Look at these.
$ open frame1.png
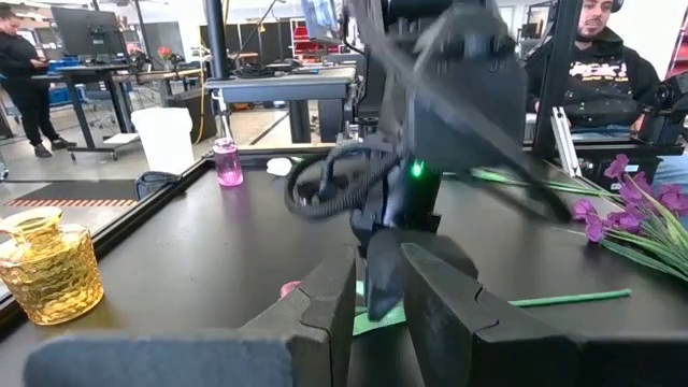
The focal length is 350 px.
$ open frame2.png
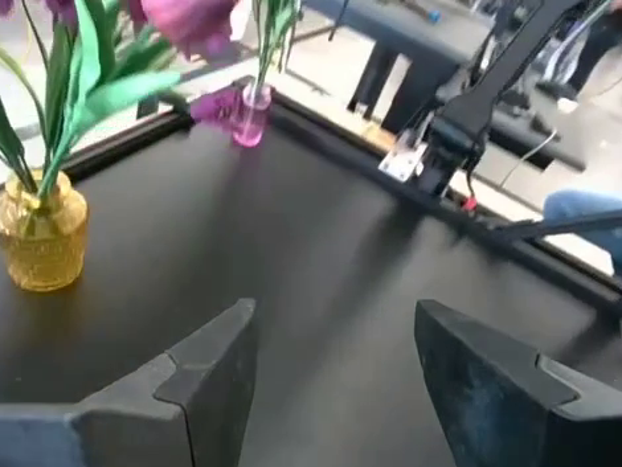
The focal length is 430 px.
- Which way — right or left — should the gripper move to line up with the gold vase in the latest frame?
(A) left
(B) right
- (A)
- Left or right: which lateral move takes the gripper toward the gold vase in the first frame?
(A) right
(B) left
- (B)
